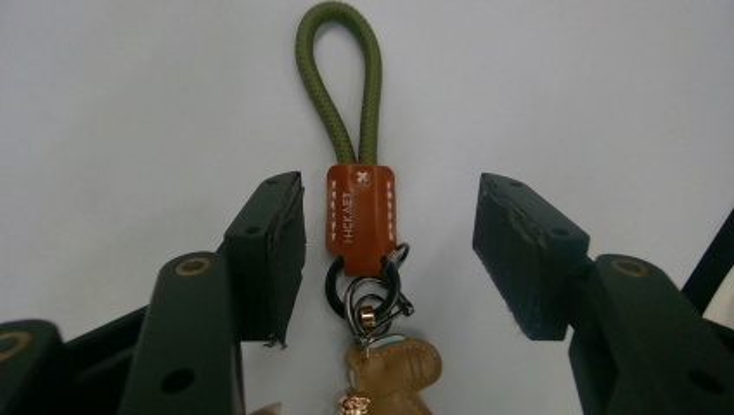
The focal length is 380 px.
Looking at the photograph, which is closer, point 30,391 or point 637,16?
point 30,391

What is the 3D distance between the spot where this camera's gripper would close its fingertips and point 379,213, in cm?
2.3

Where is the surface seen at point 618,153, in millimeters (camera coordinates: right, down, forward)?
(113, -25, 167)

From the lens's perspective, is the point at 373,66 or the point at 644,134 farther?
the point at 644,134

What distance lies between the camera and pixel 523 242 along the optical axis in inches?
3.27

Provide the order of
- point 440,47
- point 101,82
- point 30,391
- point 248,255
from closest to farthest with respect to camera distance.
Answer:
point 30,391
point 248,255
point 101,82
point 440,47

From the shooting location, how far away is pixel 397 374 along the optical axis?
0.137 meters

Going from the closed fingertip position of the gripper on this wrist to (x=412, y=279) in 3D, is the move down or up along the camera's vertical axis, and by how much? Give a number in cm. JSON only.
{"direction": "down", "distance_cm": 2.6}

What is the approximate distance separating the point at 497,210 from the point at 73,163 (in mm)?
144

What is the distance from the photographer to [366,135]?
0.472ft

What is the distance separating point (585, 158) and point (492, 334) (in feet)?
0.286

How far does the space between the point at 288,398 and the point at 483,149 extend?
125mm

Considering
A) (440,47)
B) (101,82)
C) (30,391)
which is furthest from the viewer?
(440,47)

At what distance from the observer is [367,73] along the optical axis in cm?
14.7

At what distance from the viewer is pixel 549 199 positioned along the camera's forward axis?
0.160 m

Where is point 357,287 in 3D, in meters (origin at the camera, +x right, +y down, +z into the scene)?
(-0.004, 0.030, 0.139)

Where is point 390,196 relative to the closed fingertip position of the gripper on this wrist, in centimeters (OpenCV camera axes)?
(-0.1, -0.6, 2.5)

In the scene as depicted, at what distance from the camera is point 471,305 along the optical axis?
15.2 centimetres

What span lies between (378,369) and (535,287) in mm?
77

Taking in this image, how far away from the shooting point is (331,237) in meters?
0.134

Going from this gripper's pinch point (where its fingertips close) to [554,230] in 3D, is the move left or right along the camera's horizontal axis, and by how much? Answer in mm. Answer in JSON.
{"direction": "right", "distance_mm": 29}

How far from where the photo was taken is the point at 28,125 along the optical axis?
0.131 m

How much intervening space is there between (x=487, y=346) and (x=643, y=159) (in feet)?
0.363

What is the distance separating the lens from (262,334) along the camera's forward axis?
3.15 inches

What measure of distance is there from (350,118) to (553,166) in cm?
9.0

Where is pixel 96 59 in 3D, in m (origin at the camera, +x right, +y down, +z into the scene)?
(-0.099, -0.054, 0.136)
